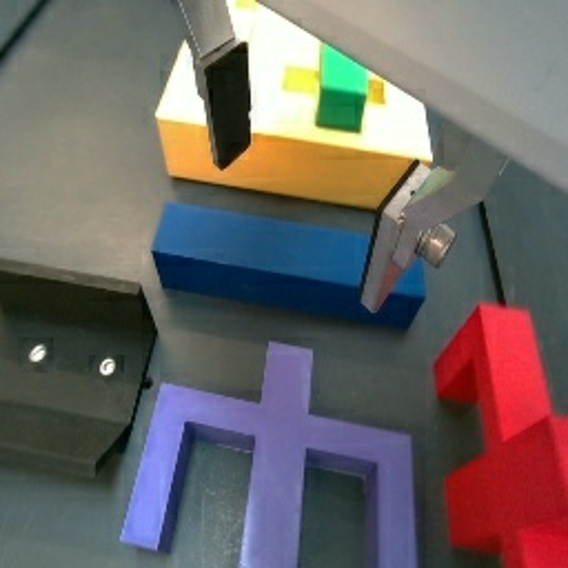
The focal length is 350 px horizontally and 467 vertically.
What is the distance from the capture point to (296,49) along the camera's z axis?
341 millimetres

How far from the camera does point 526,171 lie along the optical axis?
12.08 inches

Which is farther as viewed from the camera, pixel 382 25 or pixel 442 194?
pixel 442 194

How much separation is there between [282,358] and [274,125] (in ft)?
0.49

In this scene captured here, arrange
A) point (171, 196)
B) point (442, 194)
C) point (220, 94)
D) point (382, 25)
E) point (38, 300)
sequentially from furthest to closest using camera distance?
point (171, 196), point (38, 300), point (220, 94), point (442, 194), point (382, 25)

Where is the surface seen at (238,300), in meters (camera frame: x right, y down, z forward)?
(-0.031, 0.010, 0.278)

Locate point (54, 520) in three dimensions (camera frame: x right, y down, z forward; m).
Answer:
(-0.135, 0.107, 0.207)

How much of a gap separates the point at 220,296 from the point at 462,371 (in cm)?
17.8

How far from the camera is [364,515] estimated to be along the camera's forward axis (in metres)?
0.22

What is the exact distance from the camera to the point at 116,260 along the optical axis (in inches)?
11.37

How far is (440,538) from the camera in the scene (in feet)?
0.70

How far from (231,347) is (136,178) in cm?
16.4

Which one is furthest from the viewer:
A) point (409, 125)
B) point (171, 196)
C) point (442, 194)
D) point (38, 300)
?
point (171, 196)

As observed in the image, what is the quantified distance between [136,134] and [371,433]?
0.31 m

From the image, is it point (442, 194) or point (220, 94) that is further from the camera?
point (220, 94)

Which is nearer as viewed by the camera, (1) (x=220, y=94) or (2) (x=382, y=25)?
(2) (x=382, y=25)

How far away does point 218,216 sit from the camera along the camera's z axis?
26.7 centimetres

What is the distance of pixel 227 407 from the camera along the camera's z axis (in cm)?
21.2

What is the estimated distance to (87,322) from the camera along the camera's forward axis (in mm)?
252

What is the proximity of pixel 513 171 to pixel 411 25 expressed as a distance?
323 millimetres

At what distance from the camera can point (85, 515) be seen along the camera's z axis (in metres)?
0.21

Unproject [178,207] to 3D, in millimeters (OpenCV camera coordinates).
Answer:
(-77, -44, 268)

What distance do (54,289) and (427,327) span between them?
0.903 ft
